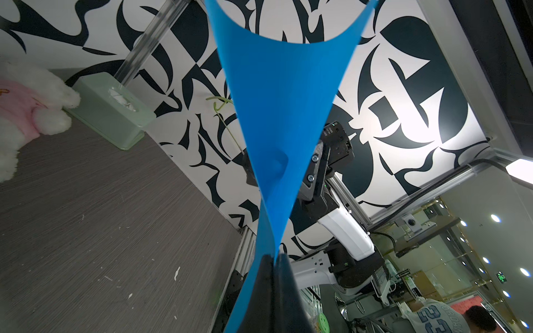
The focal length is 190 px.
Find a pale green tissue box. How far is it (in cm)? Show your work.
Location: (110, 110)
Opposite edges: (94, 130), (125, 87)
Apparent size = √((125 − 94)² + (130 − 87)²) = 53 px
Real size ≈ 15.6 cm
Distance = focal length × real size ÷ apparent size = 190 × 15.6 ÷ 53 = 55.9 cm
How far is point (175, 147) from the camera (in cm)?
78.0
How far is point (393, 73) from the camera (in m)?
0.61
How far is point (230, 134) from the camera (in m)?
0.71
